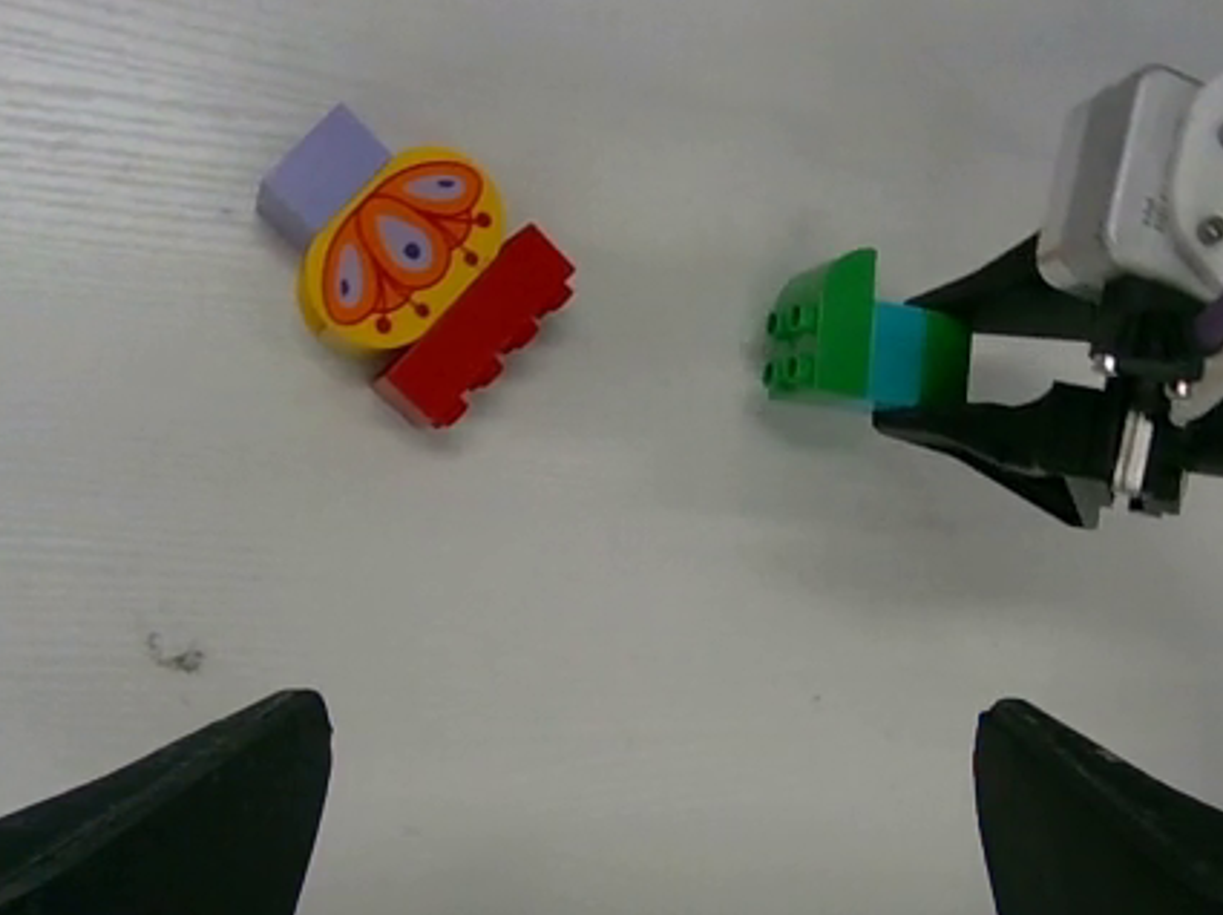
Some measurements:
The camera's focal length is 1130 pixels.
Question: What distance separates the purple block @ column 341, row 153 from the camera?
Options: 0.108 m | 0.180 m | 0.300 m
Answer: 0.300 m

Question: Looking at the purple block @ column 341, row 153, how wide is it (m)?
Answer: 0.019 m

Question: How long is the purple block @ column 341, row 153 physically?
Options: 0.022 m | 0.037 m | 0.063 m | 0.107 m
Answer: 0.037 m

